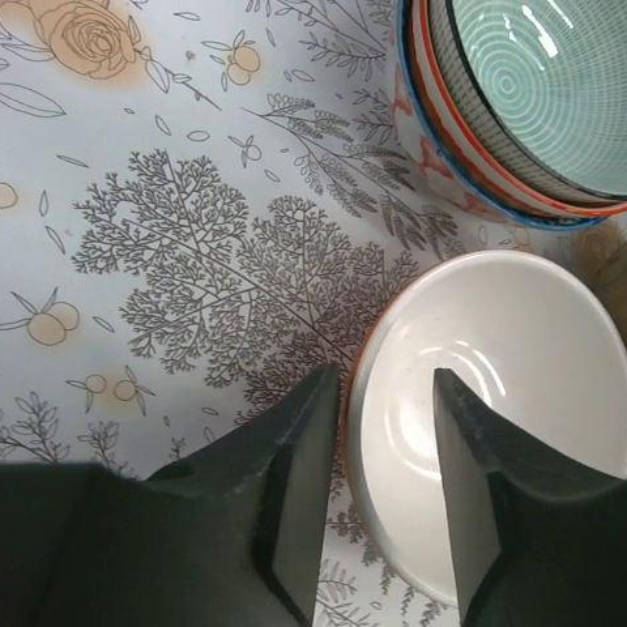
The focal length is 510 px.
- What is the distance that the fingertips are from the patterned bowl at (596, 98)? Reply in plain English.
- The patterned bowl at (596, 98) lies roughly 0.144 m from the fingertips.
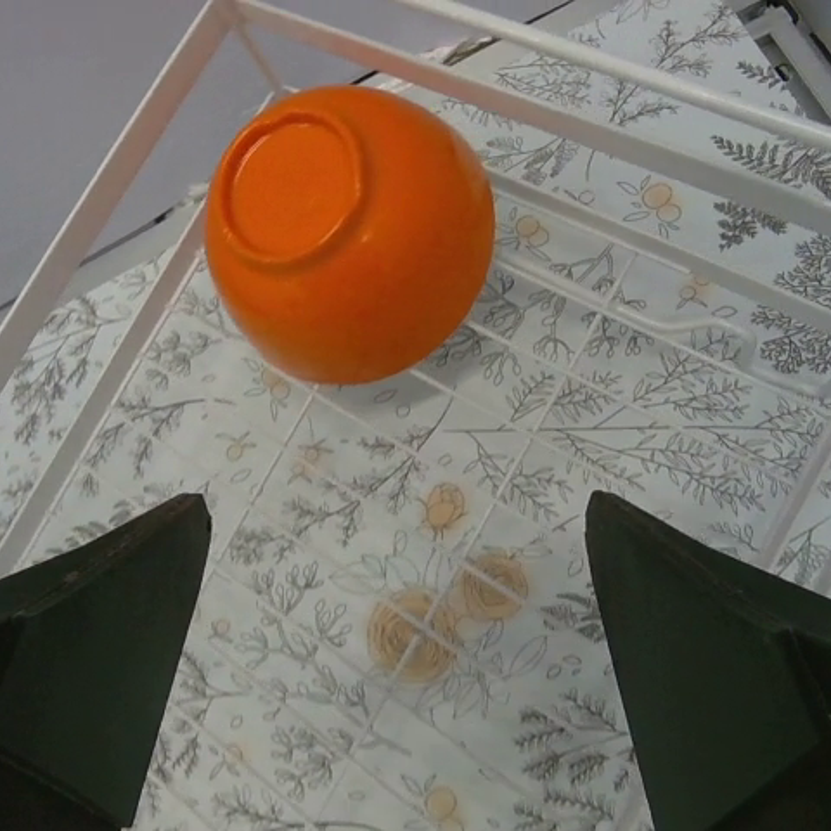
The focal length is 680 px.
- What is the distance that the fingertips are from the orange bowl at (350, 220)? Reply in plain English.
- The orange bowl at (350, 220) lies roughly 0.108 m from the fingertips.
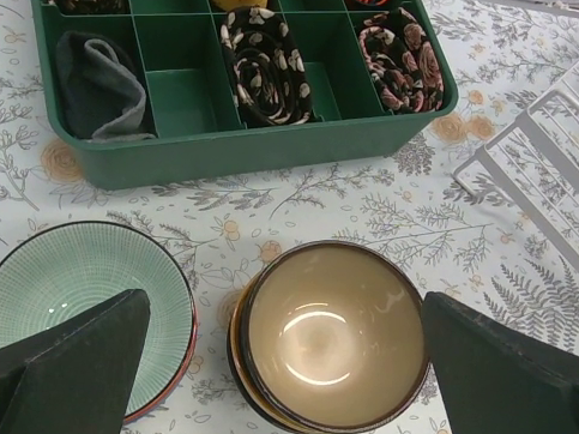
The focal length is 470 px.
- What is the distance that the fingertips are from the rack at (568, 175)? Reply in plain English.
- The rack at (568, 175) lies roughly 0.311 m from the fingertips.
